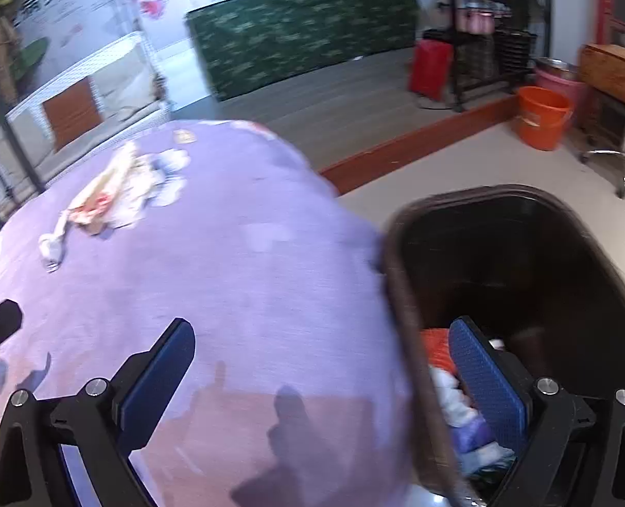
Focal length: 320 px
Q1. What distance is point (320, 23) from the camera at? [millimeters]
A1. 1917

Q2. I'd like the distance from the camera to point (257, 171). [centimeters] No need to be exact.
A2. 31

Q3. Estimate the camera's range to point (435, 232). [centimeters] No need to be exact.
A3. 30

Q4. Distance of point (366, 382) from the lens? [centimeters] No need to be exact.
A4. 17

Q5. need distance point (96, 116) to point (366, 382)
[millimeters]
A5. 1975

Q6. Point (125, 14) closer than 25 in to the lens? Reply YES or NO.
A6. NO

